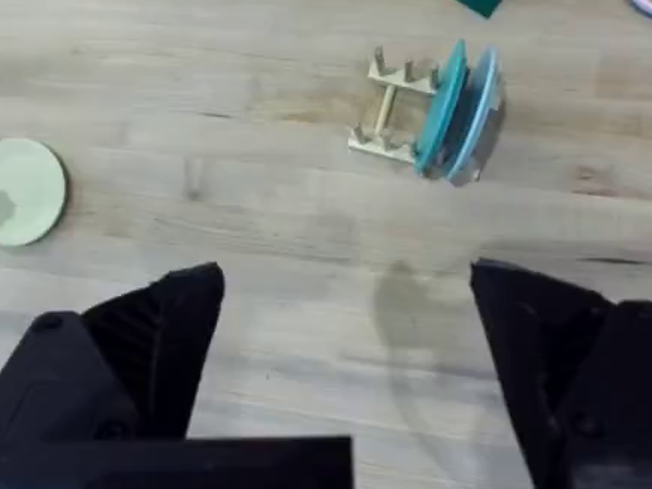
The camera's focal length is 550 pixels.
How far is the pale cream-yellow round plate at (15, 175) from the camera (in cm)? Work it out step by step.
Actual size ≈ 11.5 cm
Edge pixels: (14, 138), (20, 244)
Size in pixels = sqrt((20 - 14)^2 + (244 - 138)^2) = 106 px
Distance from the camera = focal length * actual size / size in pixels = 550 * 11.5 / 106 = 59.7 cm
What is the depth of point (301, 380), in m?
0.527
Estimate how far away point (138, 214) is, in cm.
56.4
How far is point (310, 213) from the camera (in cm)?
53.8
